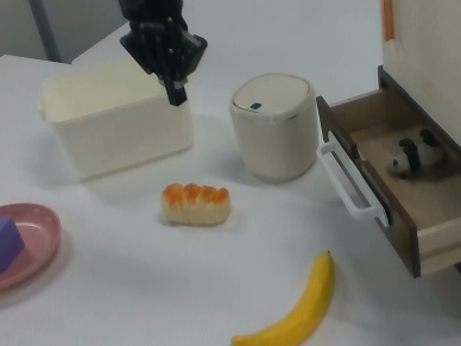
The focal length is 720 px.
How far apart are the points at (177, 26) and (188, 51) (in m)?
0.032
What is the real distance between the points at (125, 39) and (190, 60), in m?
0.105
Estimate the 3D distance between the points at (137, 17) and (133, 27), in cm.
5.5
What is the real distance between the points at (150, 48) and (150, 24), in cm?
3.1
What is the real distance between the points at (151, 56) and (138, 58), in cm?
3.1
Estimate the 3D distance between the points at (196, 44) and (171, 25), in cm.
3.7
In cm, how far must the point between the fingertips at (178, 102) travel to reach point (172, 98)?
1.7
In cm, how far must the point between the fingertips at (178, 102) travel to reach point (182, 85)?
3.0
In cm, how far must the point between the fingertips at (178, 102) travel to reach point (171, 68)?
6.1
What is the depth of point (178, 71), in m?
0.895
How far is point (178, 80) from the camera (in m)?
0.915
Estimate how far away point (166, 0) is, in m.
0.846
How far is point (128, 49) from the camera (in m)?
0.925
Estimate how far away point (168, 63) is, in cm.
89.2
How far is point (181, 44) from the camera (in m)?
0.889
